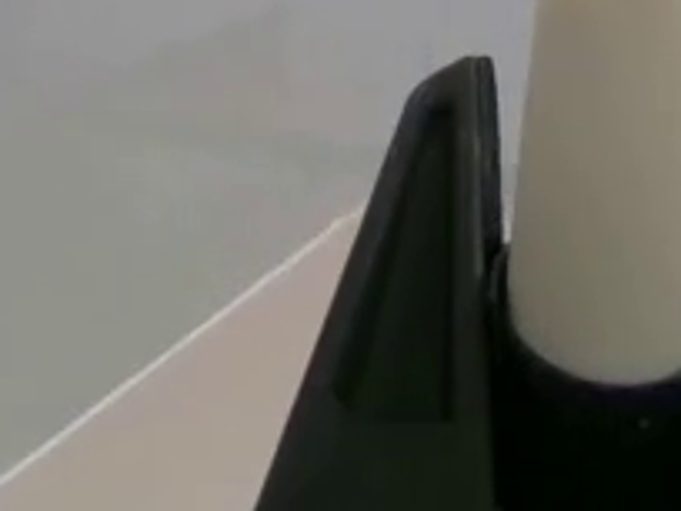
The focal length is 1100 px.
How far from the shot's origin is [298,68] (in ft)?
2.599

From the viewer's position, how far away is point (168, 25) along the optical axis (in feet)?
2.154

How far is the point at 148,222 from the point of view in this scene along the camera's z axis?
697mm

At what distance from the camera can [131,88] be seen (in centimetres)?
64.5

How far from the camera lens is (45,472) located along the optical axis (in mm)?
657

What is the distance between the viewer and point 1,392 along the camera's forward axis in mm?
633

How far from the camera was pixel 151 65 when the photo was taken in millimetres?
654

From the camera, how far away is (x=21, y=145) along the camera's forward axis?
58.5 centimetres
